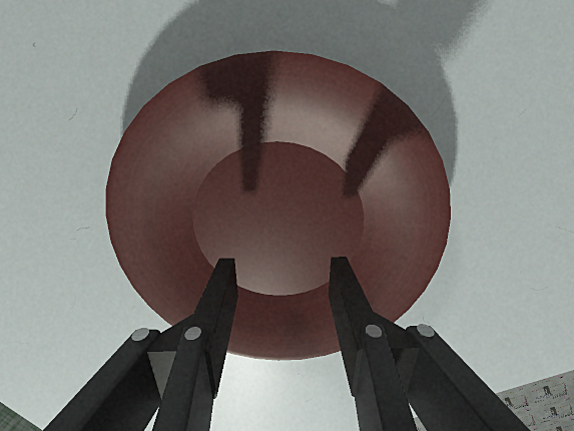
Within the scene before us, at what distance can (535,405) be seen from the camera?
1.240 meters

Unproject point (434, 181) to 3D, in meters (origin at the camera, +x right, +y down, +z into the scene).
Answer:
(0.065, -0.015, 0.119)

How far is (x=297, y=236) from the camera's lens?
148mm

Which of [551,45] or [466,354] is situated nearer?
[551,45]

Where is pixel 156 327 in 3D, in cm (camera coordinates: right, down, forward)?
(-8.7, 7.5, 18.3)

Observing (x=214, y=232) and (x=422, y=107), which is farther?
(x=214, y=232)

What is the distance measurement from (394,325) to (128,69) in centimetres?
14.7

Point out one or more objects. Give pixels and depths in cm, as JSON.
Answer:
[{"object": "plate", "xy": [277, 196], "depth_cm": 13.8}]

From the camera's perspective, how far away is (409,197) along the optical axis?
0.127 m

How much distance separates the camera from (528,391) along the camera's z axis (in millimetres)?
1202

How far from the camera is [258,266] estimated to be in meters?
0.156

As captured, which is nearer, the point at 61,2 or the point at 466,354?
the point at 61,2

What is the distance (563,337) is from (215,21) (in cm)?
27.5

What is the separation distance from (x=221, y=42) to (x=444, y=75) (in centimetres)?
9.8

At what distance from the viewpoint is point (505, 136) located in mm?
128

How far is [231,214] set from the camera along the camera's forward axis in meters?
0.143

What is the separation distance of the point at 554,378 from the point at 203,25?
173.7 cm

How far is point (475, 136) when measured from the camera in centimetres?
12.8
